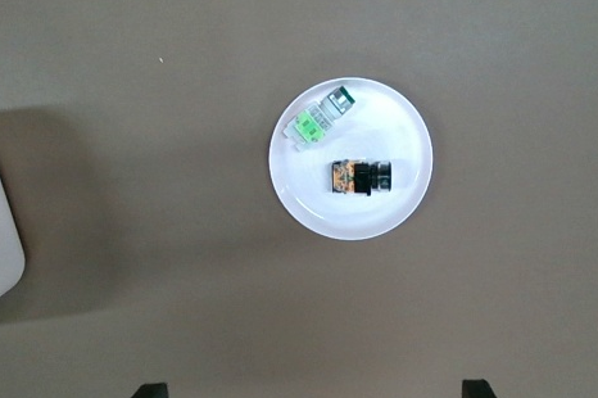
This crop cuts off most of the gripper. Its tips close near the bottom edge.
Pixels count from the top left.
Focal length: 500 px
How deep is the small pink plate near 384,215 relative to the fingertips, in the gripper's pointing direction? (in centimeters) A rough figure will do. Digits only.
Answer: 42
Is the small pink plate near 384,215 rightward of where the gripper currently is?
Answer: Yes
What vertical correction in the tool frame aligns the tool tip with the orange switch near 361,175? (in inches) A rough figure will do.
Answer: 2 up
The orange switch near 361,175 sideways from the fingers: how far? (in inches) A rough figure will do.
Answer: 1 right
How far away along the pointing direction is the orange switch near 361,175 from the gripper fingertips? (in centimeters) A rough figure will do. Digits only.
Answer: 40
